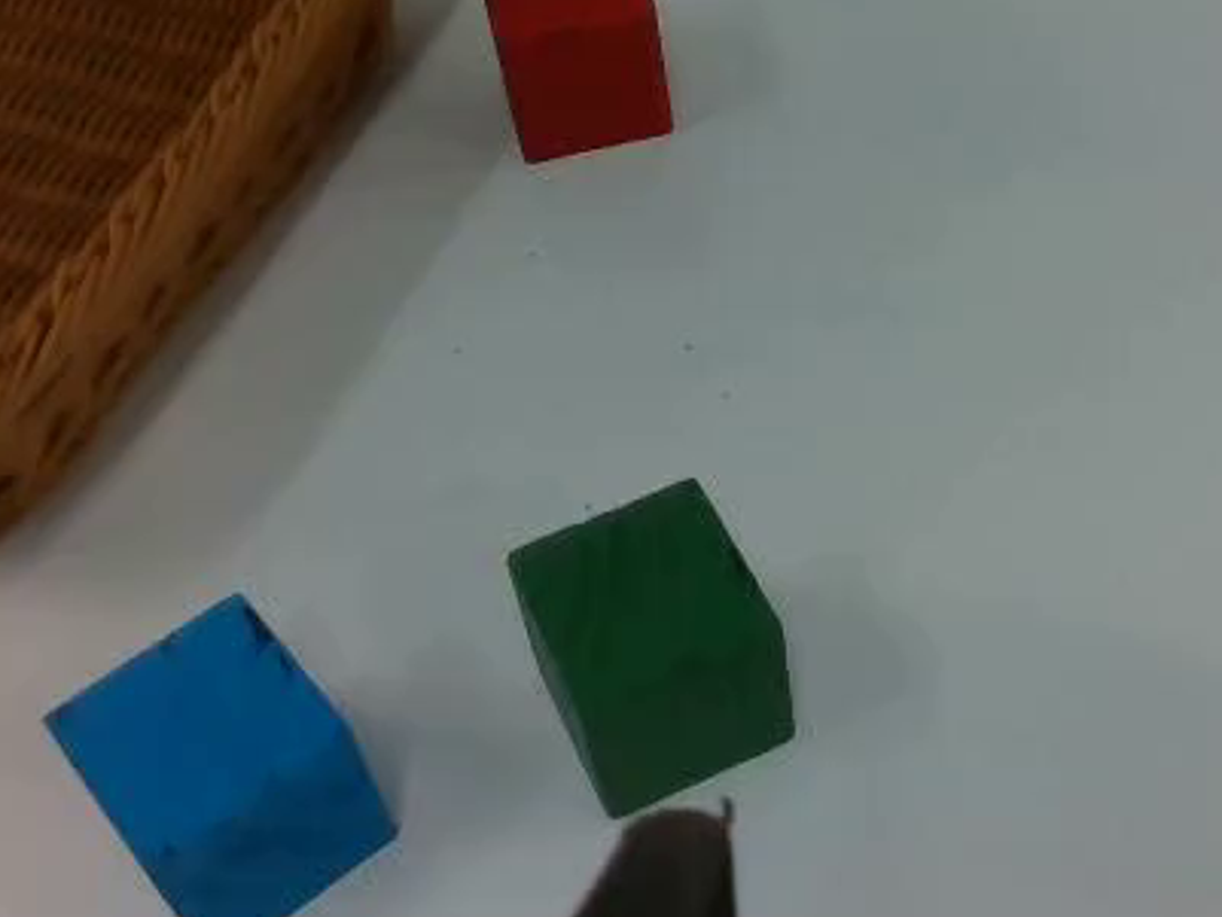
[request] If the camera were level and pointing due south, would the blue cube seen at 211,750 be toward the west or east?
[reply] East
[request] If you cut out the green cube seen at 650,623 and the blue cube seen at 211,750 and pasted them in a row keeping their left-to-right order, which would be leftmost, the blue cube seen at 211,750 or the green cube seen at 650,623?
[reply] The blue cube
